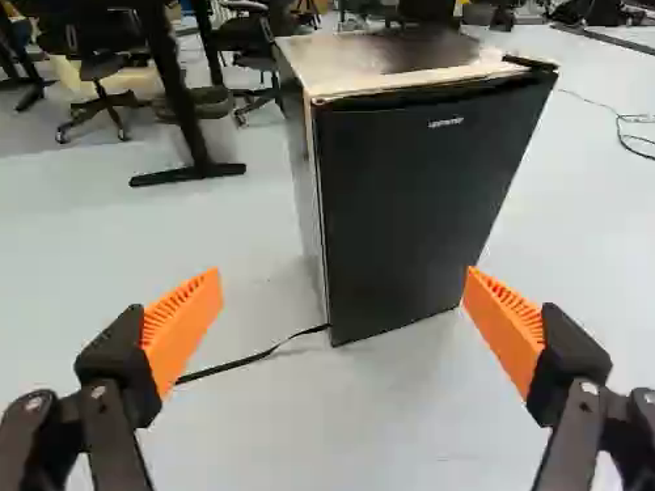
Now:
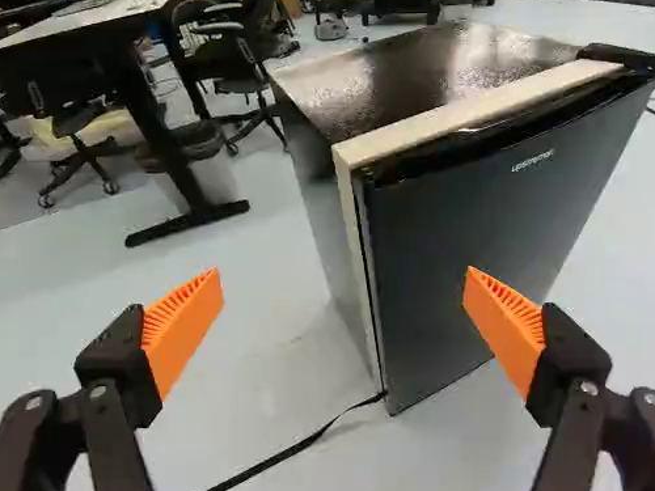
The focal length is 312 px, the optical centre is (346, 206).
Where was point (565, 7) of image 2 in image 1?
[576, 43]
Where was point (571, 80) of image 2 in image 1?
[487, 72]
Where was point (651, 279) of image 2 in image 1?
[582, 281]
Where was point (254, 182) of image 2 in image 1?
[253, 150]
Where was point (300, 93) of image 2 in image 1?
[296, 57]
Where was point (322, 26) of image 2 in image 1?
[345, 24]
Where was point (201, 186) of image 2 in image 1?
[206, 144]
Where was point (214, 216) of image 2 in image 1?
[213, 173]
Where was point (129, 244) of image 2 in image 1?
[132, 184]
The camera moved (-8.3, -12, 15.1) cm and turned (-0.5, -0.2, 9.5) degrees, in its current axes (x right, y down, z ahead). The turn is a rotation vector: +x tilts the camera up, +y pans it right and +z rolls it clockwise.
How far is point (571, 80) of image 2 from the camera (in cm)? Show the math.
Same point in image 1: (487, 72)
Lens distortion: small
With the camera's turn undone = (487, 72) rotated by (0.5, 0.2, -9.5) degrees = (464, 47)
Parallax in x = 464 - 571 = -107 px
Pixels from centre = 464 - 346 = 118 px
Depth = (focal length * move right - pixels from centre * move ahead) / parallax = (312 * (-8.3) - 118 * 15.1) / (-107) = (-2589.6 - 1781.8) / (-107) = -4371.4 / (-107) = 40.9 cm
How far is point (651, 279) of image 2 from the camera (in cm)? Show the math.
Same point in image 1: (582, 281)
Lens distortion: too large to triangulate
Depth by eye ~ 102.1 cm
